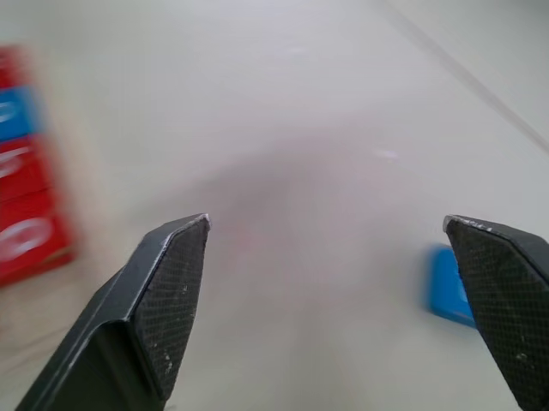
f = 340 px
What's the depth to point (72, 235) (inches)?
roughly 5.3 in
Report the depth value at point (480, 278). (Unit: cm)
roughly 8.1 cm
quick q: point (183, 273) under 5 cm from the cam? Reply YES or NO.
NO
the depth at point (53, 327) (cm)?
roughly 12.0 cm
